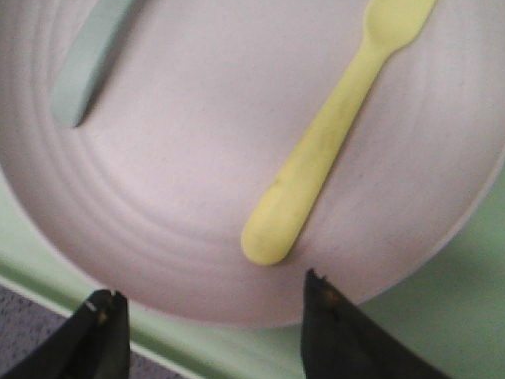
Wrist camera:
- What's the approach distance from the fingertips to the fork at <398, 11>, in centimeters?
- 14.0 cm.
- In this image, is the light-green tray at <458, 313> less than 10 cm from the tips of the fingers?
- No.
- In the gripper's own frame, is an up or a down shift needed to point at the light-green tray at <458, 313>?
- Down.
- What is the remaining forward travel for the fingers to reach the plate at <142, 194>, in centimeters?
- 11.9 cm.
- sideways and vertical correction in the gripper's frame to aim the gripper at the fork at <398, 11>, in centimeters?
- Right: 8.4 cm and up: 6.7 cm.
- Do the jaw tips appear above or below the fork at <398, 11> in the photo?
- Below.
